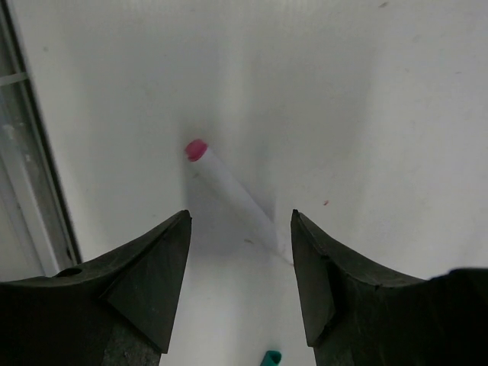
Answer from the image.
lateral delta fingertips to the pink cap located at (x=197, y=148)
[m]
Relative to the jaws, the side-to-side position of the pink cap located at (x=197, y=148) is 0.023 m to the left.
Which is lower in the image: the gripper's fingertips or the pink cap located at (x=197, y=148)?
In the image, the gripper's fingertips appear lower than the pink cap located at (x=197, y=148).
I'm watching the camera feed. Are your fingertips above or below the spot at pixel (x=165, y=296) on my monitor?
In the camera image, the fingertips are above the spot at pixel (x=165, y=296).
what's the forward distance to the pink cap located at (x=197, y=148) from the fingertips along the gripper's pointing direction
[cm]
Moving straight along its axis, the tool tip reaches the level of the pink cap located at (x=197, y=148) after 3.6 cm.
